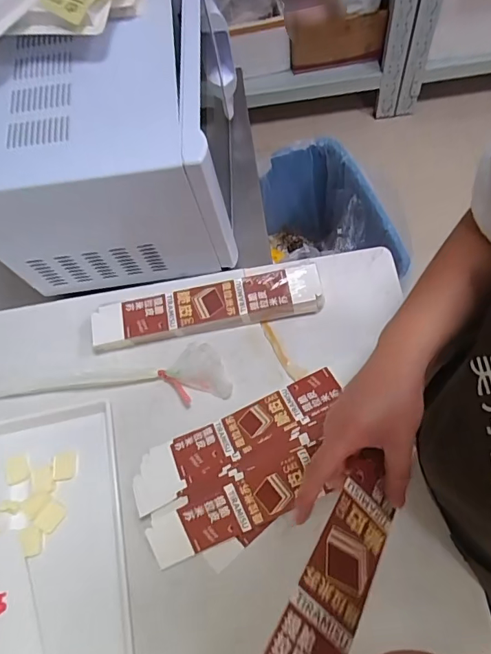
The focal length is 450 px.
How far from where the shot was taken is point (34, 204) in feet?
1.895

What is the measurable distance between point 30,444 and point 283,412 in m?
0.367

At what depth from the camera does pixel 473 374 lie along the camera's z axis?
1.214ft

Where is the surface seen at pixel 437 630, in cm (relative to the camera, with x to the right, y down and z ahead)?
(23.2, 36.6, 49.8)

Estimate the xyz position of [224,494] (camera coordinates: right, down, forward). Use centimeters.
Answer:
(-2.4, 22.0, 57.9)

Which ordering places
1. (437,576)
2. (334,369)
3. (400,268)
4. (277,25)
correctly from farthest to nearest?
1. (277,25)
2. (400,268)
3. (334,369)
4. (437,576)

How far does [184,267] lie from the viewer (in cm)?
73.4

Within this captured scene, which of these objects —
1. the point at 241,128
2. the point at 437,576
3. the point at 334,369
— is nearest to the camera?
the point at 437,576

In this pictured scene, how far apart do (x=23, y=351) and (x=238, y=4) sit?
1.201 meters

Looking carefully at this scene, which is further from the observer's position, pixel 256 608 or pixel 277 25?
pixel 277 25

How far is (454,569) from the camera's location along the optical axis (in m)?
0.527

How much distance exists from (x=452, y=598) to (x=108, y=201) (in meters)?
0.650

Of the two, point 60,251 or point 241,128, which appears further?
point 241,128

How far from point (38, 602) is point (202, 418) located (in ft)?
1.007

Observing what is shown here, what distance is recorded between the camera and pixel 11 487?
2.128 feet

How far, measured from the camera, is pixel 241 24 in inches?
55.65

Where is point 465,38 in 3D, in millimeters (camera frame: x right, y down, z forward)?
(694, -896, 1389)

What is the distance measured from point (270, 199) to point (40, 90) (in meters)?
0.710

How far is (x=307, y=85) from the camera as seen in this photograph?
157.5cm

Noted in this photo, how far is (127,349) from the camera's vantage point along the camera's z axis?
2.325 feet

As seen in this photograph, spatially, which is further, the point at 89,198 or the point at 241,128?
the point at 241,128

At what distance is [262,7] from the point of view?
1.409 metres

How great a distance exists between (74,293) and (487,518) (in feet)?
2.193
